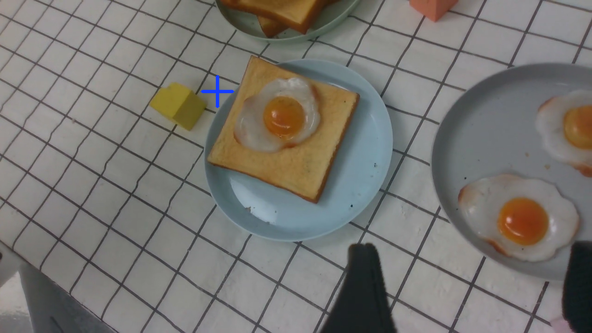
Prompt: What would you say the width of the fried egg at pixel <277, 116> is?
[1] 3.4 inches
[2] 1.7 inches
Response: 1

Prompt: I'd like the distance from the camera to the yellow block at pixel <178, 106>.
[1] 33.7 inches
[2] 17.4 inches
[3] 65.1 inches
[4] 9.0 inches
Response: 2

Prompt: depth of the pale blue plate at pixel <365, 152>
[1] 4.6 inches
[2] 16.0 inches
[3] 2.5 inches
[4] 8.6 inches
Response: 2

